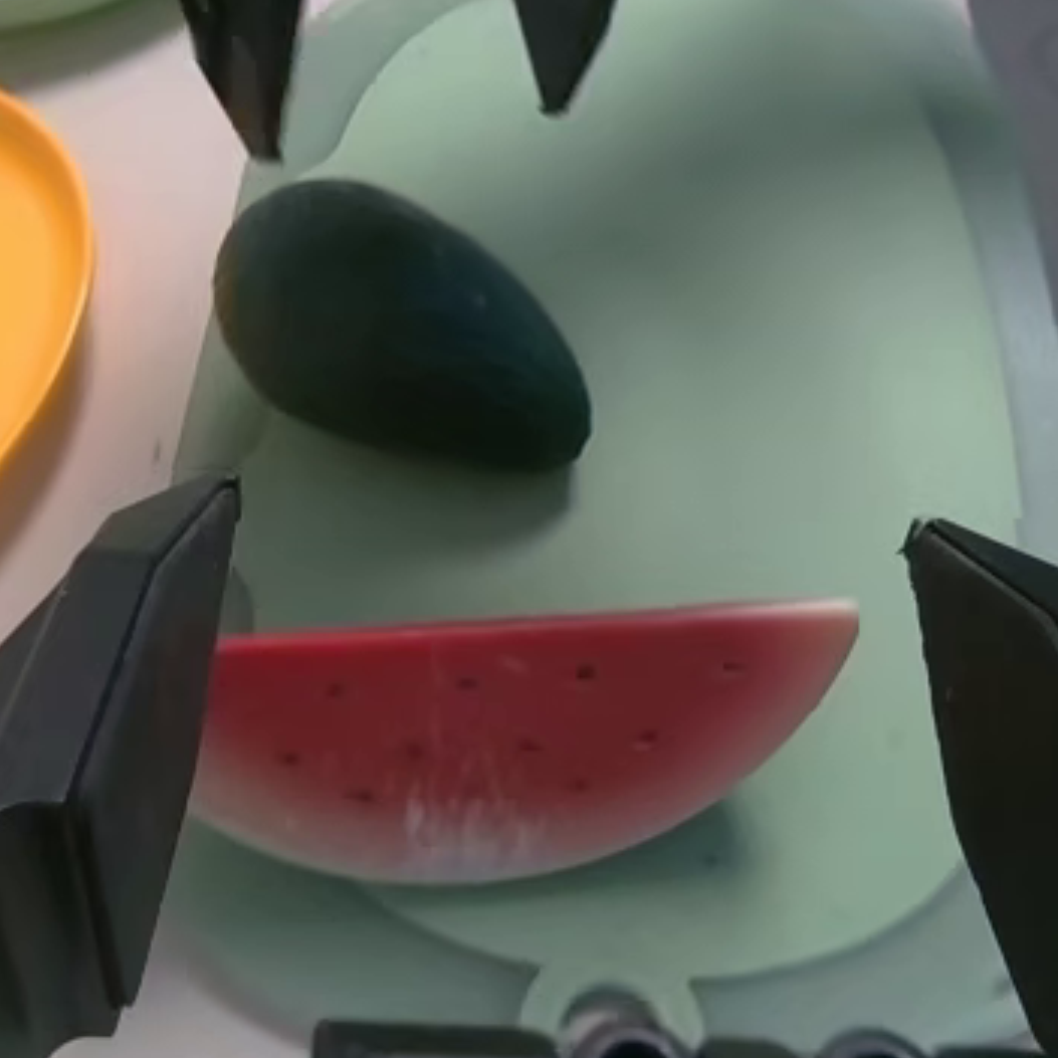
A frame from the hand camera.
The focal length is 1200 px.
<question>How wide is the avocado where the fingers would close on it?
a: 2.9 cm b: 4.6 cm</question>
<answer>b</answer>
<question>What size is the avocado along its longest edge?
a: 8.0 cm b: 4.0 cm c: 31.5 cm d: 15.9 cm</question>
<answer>a</answer>
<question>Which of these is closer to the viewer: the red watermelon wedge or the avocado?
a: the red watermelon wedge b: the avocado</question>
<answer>a</answer>
